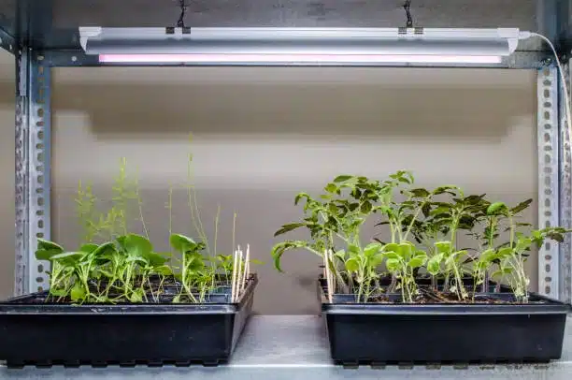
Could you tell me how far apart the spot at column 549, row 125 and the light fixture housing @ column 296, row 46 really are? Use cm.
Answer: Around 44.6 cm.
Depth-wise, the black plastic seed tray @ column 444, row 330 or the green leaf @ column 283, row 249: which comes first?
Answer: The black plastic seed tray.
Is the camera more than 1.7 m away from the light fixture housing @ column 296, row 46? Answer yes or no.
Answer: No.
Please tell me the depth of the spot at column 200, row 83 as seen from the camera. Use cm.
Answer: Around 115.9 cm.
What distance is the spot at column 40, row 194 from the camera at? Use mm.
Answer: Around 1063 mm.
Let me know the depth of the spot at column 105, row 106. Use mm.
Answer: Around 1154 mm.
